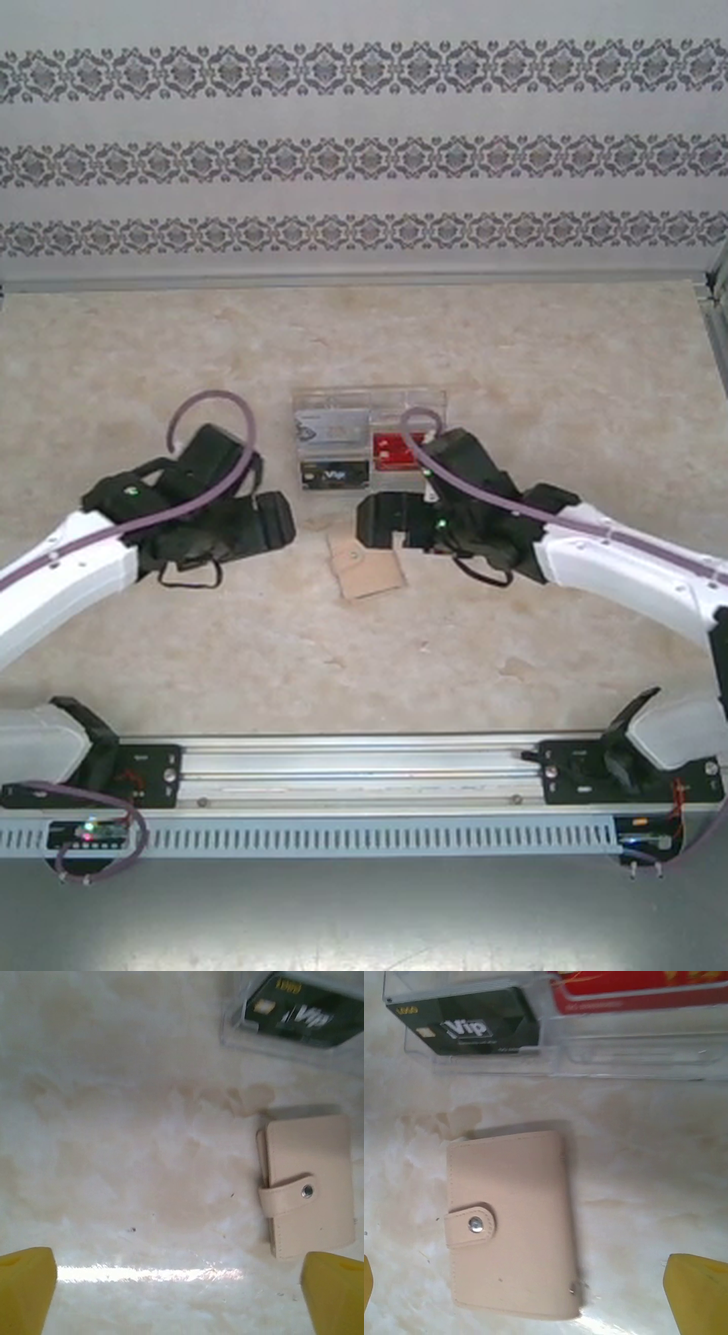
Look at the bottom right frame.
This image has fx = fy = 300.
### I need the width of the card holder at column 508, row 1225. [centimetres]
8.0

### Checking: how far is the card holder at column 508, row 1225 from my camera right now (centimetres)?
17.2

